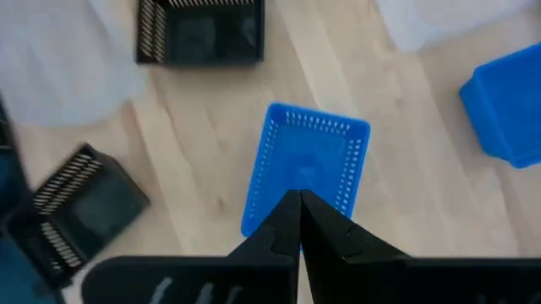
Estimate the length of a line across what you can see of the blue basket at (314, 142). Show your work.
True size ≈ 11.4 cm
Opposite edges: (254, 168), (356, 189)
Apparent size = √((356 - 254)² + (189 - 168)²) = 104 px
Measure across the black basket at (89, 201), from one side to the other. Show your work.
True size ≈ 10.9 cm
Opposite edges: (43, 184), (104, 246)
Apparent size = √((104 - 43)² + (246 - 184)²) = 87 px
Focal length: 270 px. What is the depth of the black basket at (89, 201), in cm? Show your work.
Depth = focal length · true size / apparent size = 270 · 10.9 / 87 = 33.8 cm
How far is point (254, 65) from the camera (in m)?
0.358
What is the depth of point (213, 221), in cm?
35.7
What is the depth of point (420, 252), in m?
0.333
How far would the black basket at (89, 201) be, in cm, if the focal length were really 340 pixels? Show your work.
Depth = focal length · true size / apparent size = 340 · 10.9 / 87 = 42.6 cm
